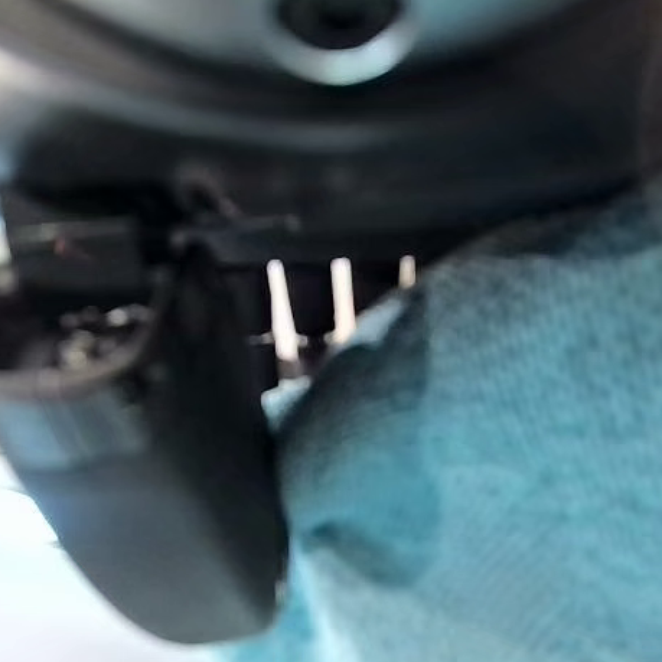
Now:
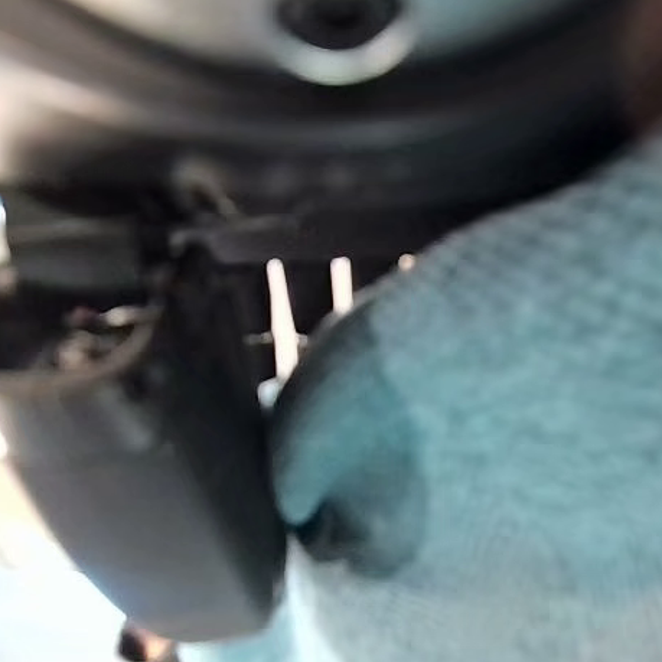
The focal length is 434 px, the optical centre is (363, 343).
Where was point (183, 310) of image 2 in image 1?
on the gripper
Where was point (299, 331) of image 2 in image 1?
on the gripper
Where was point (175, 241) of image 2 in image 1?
on the gripper
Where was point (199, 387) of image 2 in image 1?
on the gripper
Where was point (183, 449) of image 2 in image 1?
on the gripper
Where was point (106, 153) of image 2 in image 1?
on the gripper
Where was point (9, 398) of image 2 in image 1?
on the gripper
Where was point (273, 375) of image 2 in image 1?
on the gripper
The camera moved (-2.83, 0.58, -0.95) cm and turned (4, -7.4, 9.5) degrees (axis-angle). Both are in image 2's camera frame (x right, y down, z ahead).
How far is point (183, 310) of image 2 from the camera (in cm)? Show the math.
Same point in image 1: it moves with the camera, so can't triangulate
Estimated depth ~ 5.9 cm
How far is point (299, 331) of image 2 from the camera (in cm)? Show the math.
Same point in image 1: it moves with the camera, so can't triangulate
Estimated depth ~ 10.7 cm
